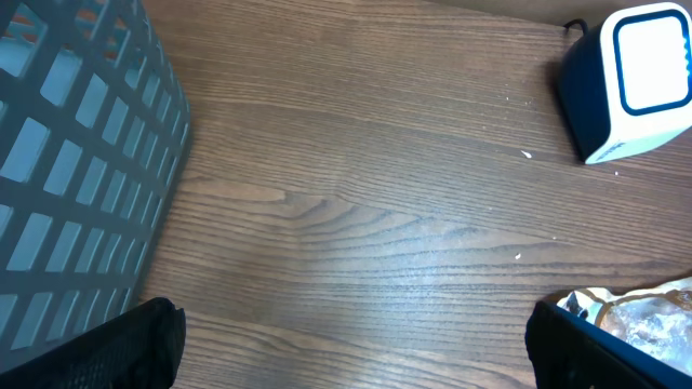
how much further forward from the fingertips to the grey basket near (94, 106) 10.9 centimeters.
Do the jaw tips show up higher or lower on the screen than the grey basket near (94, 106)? Lower.
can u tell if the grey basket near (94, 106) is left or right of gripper Left.
